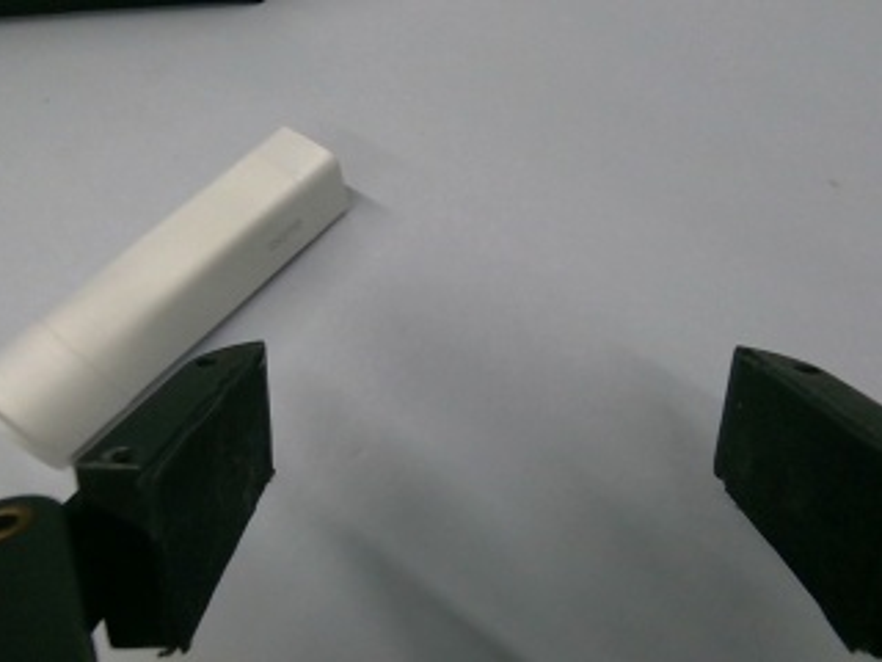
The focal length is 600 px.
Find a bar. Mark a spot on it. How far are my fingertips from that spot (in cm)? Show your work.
Where the fingertips would meet: at (481, 365), depth ≈ 11.2 cm
Bar: at (161, 296), depth ≈ 12.4 cm
Ahead = object depth - fingertip depth = 12.4 - 11.2 = 1.2 cm
Right of the fingertips ≈ -6.5 cm
Down from the fingertips ≈ -1.4 cm
Total distance = √(ahead² + right² + down²) = √(1.2² + (-6.5)² + (-1.4)²) = 6.8 cm
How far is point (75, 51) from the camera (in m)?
0.198
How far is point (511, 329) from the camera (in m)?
0.141
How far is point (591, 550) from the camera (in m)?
0.117
